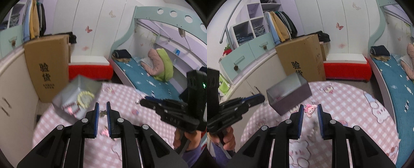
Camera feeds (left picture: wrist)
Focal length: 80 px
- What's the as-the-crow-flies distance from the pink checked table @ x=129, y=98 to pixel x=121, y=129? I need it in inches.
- approx. 11.0 inches
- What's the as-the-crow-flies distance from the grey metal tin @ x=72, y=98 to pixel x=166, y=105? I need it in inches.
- approx. 11.5 inches
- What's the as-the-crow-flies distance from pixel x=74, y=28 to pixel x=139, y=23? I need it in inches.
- approx. 49.1 inches
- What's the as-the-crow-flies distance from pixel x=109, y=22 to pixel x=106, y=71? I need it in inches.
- approx. 35.6 inches
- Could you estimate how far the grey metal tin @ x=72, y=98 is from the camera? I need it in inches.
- approx. 10.7 inches
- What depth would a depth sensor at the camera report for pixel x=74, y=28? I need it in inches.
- approx. 39.0 inches
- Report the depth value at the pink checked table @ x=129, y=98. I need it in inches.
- approx. 13.0 inches
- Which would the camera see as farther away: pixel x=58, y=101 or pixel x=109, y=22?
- pixel x=109, y=22
